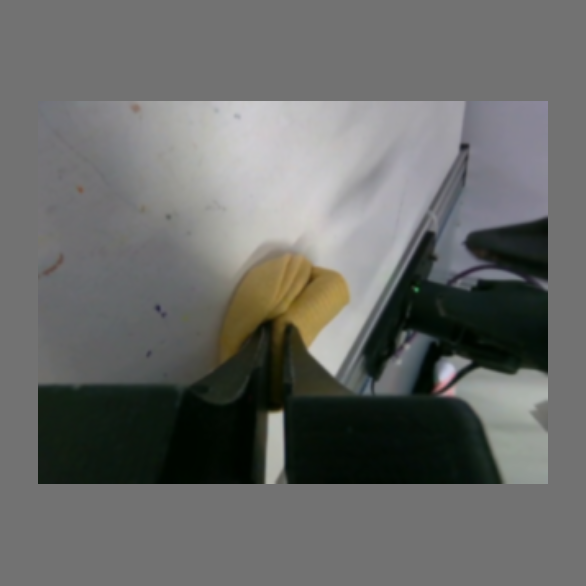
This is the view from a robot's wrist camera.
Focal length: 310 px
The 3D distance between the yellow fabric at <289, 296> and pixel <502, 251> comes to 88 mm.
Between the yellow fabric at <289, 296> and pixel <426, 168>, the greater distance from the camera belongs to pixel <426, 168>.
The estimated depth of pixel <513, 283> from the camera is 296 mm.
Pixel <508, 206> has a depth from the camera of 522 mm.
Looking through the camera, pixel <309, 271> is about 157 mm away.
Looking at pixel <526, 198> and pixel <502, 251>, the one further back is pixel <526, 198>.
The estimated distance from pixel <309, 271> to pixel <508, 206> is 529 mm.
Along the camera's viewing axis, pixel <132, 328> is 104 mm out.
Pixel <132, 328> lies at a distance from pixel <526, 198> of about 606 mm.
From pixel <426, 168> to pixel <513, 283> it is 148 mm.
